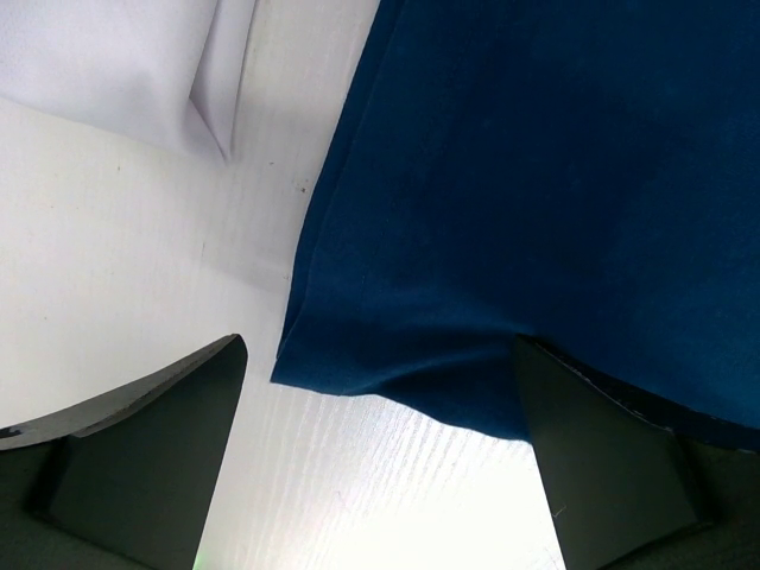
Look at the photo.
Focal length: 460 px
left or right of the gripper, the blue cloth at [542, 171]? Answer: Right.
How far ahead of your fingertips is the blue cloth, counting only the way the gripper faces (millimetres)? Roughly is fine. Answer: 23 mm.
